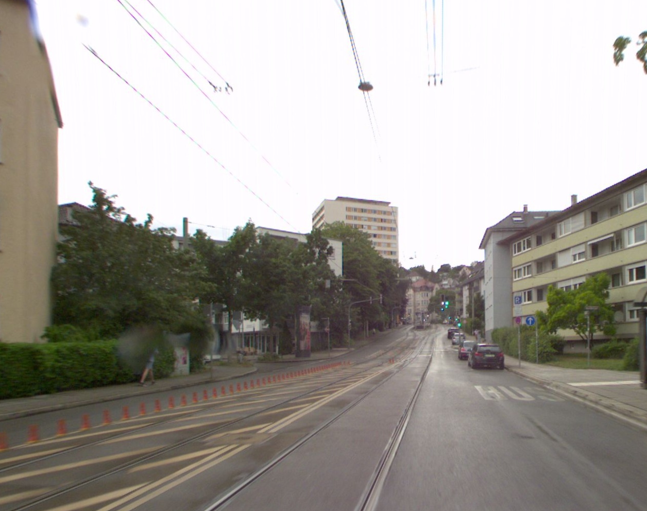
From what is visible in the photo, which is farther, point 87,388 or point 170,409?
point 87,388

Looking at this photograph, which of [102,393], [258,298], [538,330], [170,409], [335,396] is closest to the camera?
[170,409]

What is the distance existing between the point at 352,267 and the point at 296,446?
70.0 m

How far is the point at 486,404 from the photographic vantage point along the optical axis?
1080 centimetres

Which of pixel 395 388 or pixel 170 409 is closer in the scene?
pixel 170 409

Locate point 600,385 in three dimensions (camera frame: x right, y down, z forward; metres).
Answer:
(8.06, 3.63, 12.99)

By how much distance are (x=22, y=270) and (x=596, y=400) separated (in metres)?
17.6

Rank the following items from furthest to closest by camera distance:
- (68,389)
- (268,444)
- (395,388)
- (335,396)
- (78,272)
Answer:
(78,272), (68,389), (395,388), (335,396), (268,444)

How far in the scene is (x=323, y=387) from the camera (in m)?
16.7

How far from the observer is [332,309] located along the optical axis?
5626 centimetres

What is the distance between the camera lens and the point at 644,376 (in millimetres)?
12018

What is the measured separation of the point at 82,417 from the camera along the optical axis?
11998 millimetres

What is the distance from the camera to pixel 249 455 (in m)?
6.63

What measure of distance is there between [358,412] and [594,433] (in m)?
4.68

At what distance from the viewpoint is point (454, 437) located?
23.6 feet

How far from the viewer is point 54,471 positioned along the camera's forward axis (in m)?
6.48

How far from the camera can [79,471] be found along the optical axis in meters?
6.40

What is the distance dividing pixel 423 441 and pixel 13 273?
15559 millimetres

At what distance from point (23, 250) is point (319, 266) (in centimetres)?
4432

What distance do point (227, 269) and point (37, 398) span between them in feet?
82.3

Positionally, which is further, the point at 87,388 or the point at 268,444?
the point at 87,388

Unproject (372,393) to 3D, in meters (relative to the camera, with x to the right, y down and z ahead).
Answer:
(1.43, 3.88, 13.86)

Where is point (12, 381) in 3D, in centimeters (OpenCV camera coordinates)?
(-856, 363, 1551)
